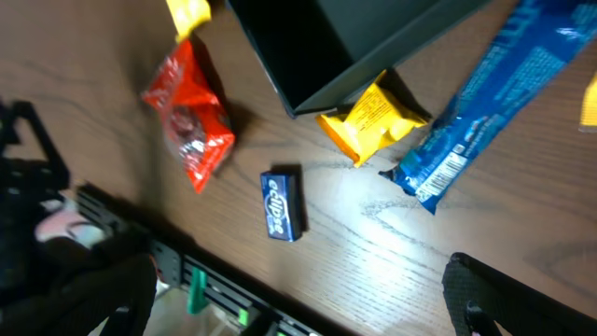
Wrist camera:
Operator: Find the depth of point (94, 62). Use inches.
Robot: Looks like 19.0 in.
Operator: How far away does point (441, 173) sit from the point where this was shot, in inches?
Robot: It's about 8.8 in away.
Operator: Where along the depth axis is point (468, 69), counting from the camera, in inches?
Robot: Its depth is about 9.2 in.
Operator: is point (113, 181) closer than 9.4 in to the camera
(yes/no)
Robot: No
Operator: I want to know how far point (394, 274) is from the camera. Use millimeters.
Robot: That's 307 mm.
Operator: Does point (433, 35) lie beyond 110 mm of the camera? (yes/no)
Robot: Yes
